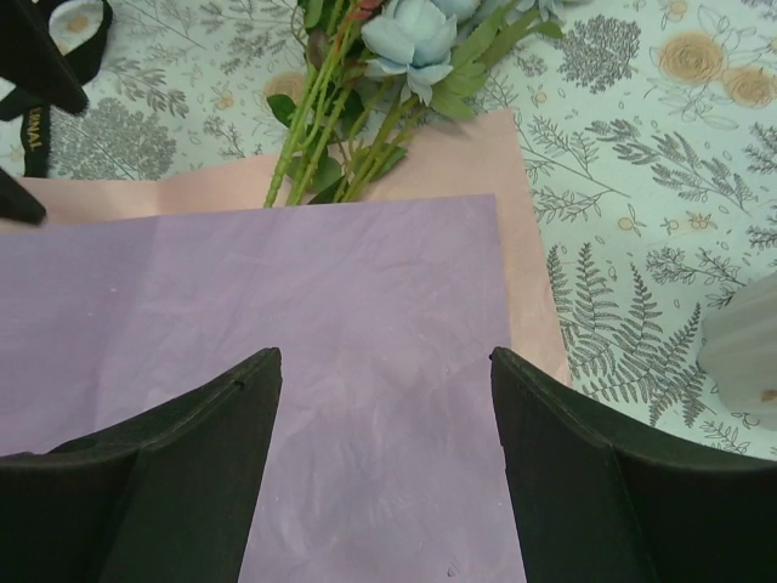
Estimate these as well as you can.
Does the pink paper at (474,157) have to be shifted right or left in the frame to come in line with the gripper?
left
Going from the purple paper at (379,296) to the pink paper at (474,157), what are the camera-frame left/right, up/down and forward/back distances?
right 64 mm, up 96 mm and forward 22 mm
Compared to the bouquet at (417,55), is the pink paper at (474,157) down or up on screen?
down
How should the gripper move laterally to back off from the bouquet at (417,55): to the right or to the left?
left
